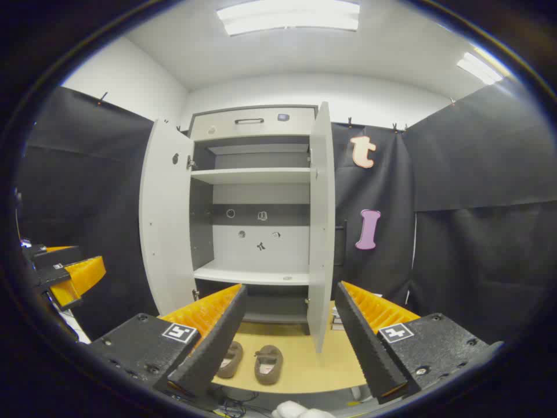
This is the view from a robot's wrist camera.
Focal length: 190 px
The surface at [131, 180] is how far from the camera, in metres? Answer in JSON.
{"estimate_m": 0.815}
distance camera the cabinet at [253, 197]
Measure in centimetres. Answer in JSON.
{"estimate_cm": 95.2}
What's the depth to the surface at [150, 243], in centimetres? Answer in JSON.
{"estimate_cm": 41.7}
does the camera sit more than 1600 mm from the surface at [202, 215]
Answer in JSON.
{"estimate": false}
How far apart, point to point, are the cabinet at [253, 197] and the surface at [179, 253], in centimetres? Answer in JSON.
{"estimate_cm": 50.1}
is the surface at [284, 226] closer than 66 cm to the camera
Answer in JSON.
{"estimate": false}
